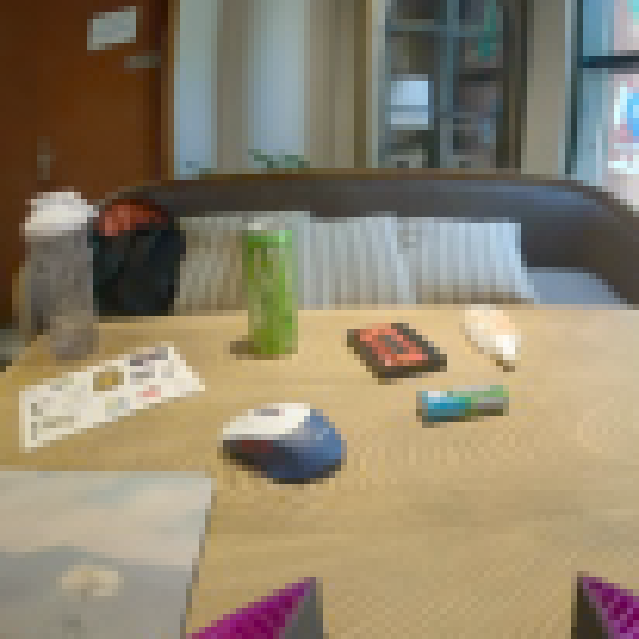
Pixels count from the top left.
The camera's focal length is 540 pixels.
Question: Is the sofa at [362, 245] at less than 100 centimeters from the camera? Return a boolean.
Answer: False

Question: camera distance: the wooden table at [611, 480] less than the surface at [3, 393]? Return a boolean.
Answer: True

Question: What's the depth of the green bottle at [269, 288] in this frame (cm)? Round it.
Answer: Roughly 62 centimeters.

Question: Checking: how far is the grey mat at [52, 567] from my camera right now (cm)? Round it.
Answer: The grey mat at [52, 567] sits about 33 centimeters away.

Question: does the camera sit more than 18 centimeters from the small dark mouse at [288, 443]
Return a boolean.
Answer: True

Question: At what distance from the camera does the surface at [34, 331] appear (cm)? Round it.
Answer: I'd estimate 134 centimeters.

